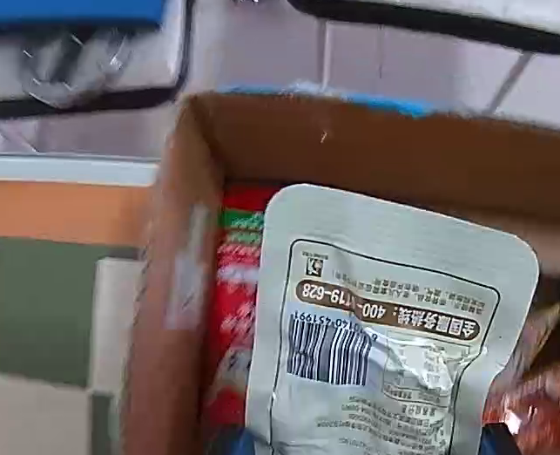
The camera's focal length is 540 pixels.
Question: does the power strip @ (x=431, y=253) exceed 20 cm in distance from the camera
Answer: I can't see the power strip here.

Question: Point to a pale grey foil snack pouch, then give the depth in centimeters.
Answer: (x=374, y=391), 11 cm

